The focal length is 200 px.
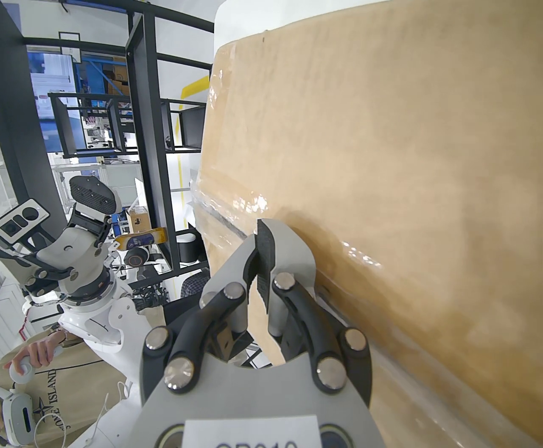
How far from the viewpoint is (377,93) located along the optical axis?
7.7 centimetres

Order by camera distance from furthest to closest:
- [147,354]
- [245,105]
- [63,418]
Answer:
1. [63,418]
2. [245,105]
3. [147,354]

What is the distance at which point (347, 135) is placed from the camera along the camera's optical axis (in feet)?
0.293

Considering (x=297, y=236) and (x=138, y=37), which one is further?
(x=138, y=37)

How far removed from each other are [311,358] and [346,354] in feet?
0.039

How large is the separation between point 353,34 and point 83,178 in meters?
0.289

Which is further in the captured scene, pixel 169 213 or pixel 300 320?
pixel 169 213

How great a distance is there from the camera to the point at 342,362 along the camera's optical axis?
6.1 cm

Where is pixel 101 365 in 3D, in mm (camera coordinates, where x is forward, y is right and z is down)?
(635, -527, 450)

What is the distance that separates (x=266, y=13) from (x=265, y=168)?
34.8cm

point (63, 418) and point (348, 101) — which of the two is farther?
point (63, 418)

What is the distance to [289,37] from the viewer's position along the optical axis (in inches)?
4.00

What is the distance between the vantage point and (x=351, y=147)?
0.292 ft

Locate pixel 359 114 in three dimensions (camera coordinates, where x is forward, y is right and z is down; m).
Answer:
(0.083, 0.040, -0.047)

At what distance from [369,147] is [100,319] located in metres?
0.401

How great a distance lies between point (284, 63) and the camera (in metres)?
0.107

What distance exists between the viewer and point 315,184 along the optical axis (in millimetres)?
108

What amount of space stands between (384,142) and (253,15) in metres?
0.421

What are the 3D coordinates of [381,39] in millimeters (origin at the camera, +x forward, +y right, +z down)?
(71, 45, -72)

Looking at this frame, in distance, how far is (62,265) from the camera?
8.17 inches

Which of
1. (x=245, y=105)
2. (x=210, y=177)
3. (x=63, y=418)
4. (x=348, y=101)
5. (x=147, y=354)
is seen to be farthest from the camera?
(x=63, y=418)

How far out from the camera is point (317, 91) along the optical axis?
96 millimetres
